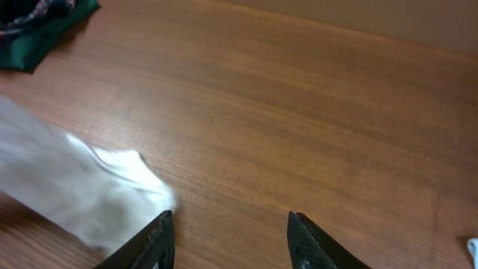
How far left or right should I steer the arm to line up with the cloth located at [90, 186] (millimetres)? 195 millimetres to the left.
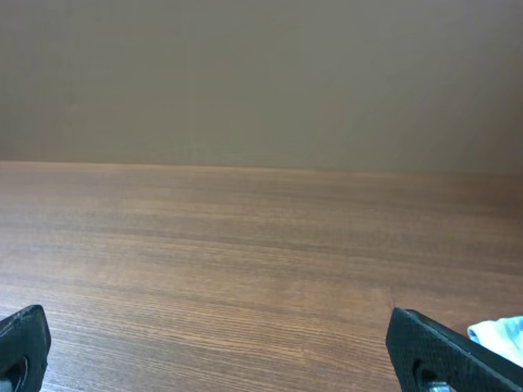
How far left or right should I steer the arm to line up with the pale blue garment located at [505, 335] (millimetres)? 219 millimetres to the right.
